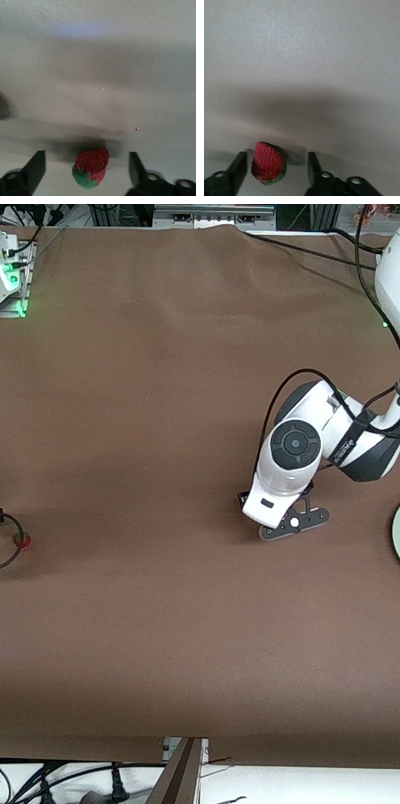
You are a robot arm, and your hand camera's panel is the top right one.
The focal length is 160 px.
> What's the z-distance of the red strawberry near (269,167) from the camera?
Roughly 5.4 inches from the viewpoint.
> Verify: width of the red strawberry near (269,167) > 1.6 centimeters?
yes
